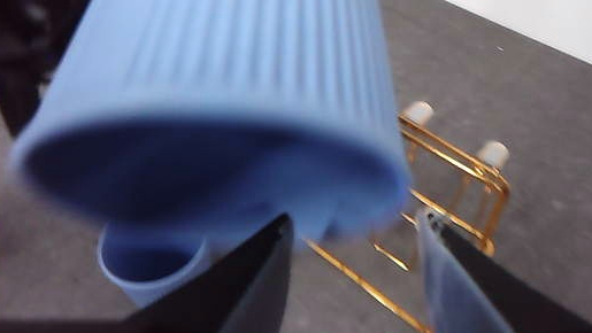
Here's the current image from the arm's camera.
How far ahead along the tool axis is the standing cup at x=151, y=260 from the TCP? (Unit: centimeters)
27.8 cm
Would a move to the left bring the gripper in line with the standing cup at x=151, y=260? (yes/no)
yes
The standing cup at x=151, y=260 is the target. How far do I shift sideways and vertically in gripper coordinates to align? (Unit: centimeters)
left 19.2 cm, then down 20.9 cm
